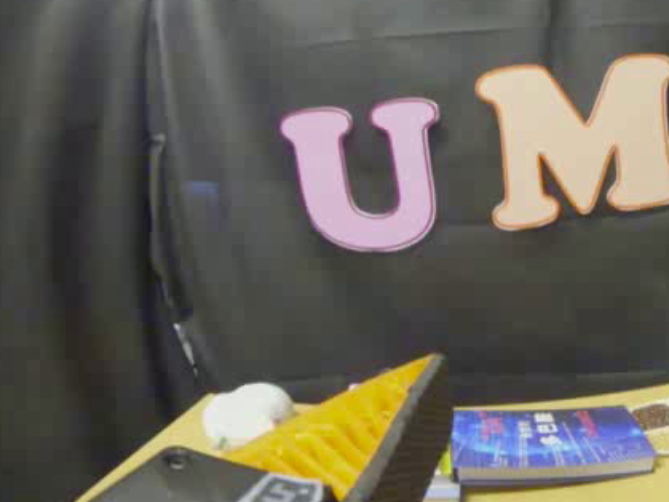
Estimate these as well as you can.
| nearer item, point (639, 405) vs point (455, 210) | Point (639, 405). |
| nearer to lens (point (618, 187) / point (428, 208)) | Point (618, 187). |
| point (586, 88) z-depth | 79 centimeters. |
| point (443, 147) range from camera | 91 centimeters. |
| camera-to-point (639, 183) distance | 79 centimeters. |
